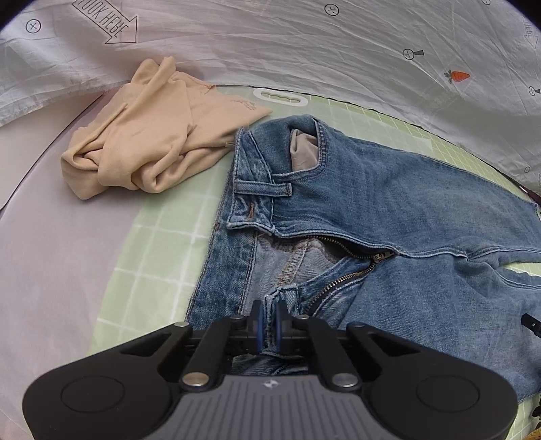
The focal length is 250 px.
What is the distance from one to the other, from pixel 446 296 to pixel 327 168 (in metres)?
0.17

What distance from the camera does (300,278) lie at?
0.18 m

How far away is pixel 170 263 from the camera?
19.0 cm

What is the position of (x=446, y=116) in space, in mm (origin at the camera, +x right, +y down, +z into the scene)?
(427, -314, 446)

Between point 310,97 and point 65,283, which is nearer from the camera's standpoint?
point 65,283

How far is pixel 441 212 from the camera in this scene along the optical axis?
0.26 meters

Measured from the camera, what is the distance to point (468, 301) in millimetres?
192

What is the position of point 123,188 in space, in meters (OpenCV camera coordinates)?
(-0.149, -0.058, 0.221)

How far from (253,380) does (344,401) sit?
0.02 m

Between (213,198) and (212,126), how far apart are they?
0.09 meters

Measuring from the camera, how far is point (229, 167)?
0.26 metres

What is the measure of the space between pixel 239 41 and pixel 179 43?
0.353 ft

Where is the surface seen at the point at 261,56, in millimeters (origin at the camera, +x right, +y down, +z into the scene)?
(-17, -345, 368)

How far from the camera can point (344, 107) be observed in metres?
0.41

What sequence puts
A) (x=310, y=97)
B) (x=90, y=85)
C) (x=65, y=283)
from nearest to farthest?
1. (x=65, y=283)
2. (x=90, y=85)
3. (x=310, y=97)

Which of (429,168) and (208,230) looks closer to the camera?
(208,230)

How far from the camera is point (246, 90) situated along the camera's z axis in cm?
37.7

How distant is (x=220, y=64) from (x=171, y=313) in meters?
0.42

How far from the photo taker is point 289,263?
18.6 cm

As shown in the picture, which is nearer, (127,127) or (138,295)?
(138,295)

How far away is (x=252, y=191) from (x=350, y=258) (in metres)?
0.10

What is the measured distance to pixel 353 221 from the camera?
0.22 m

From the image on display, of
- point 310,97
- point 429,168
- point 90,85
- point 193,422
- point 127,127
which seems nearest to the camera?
point 193,422
